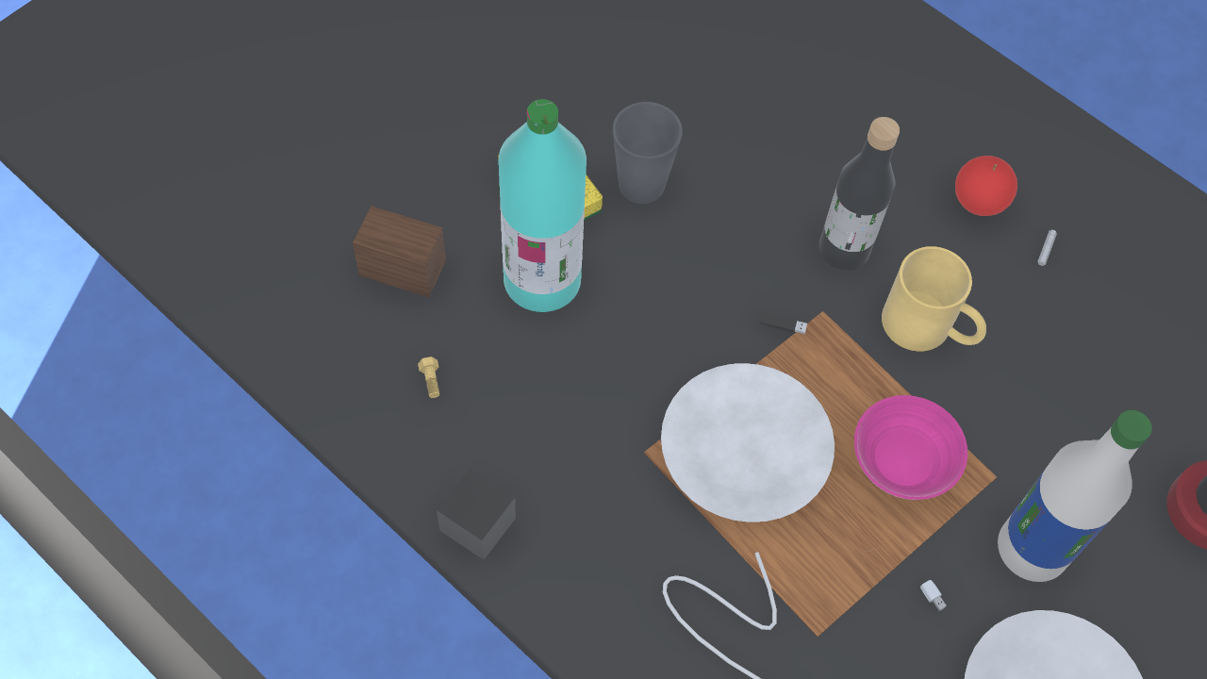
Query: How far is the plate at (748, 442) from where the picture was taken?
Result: Roughly 1.6 m.
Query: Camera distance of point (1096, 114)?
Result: Roughly 2.9 m.
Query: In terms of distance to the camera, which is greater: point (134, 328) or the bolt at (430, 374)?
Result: Point (134, 328).
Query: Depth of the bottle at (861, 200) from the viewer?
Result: Roughly 1.6 m.
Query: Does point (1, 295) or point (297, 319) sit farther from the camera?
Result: Point (1, 295).
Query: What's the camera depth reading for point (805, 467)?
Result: Roughly 1.6 m.
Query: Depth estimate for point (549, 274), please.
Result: Roughly 1.6 m.
